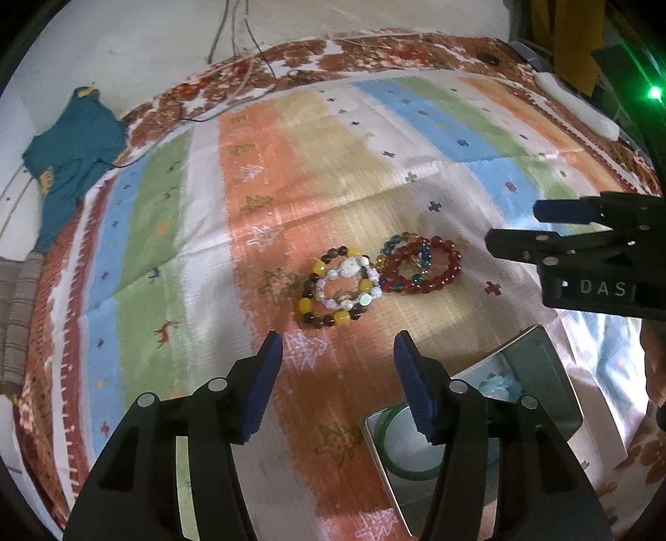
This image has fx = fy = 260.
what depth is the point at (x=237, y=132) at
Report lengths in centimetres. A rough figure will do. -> 40cm.
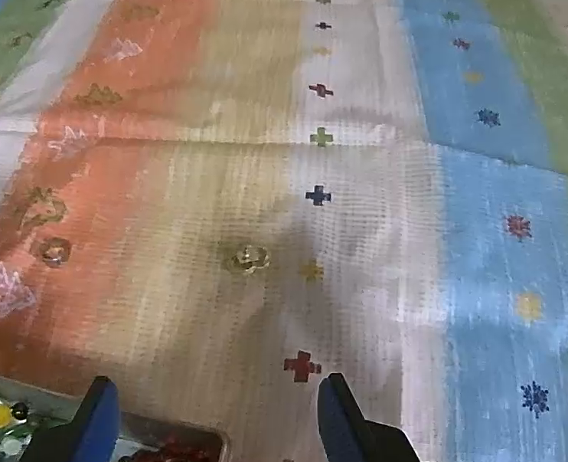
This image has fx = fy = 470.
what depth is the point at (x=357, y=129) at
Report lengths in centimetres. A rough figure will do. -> 35cm.
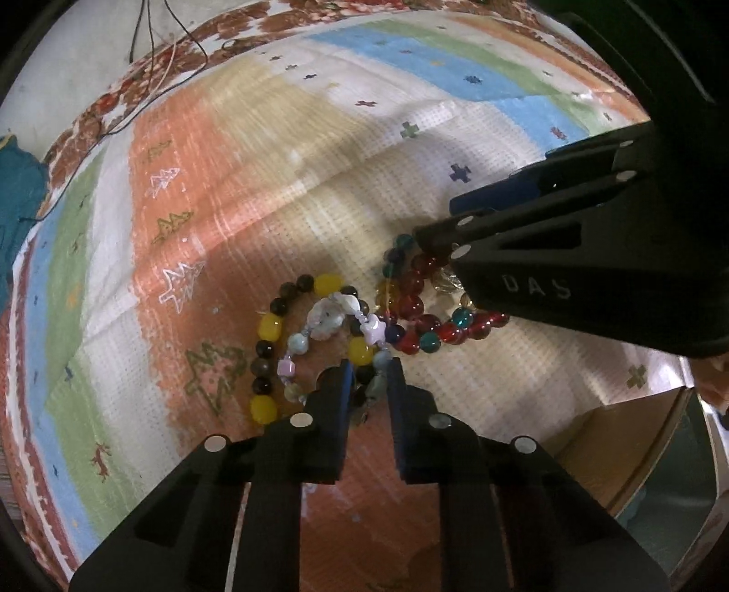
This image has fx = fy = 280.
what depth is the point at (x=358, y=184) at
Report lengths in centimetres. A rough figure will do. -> 17cm.
